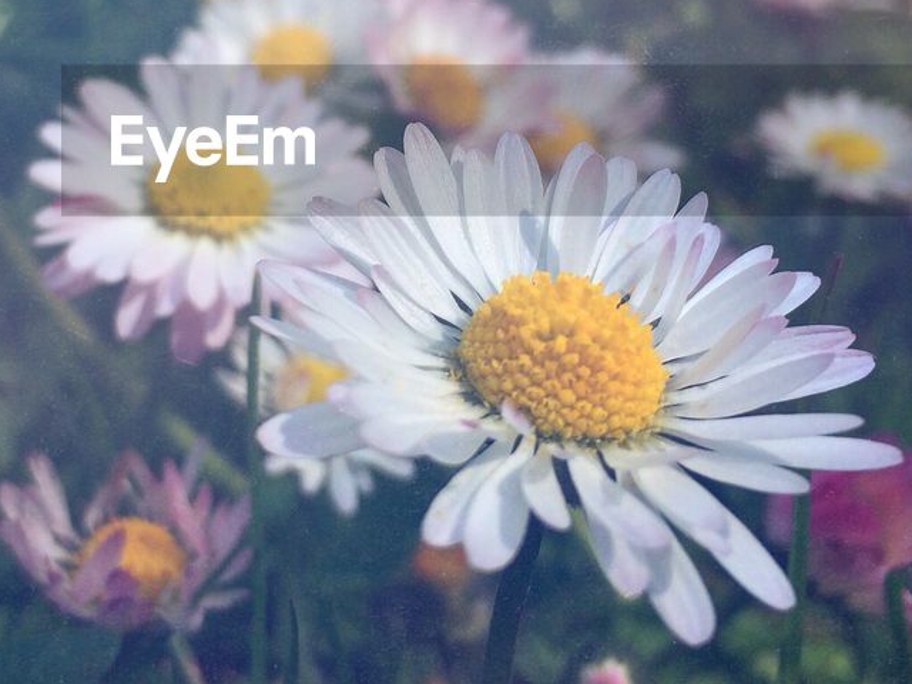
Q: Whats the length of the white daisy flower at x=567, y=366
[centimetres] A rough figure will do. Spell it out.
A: three centimetres
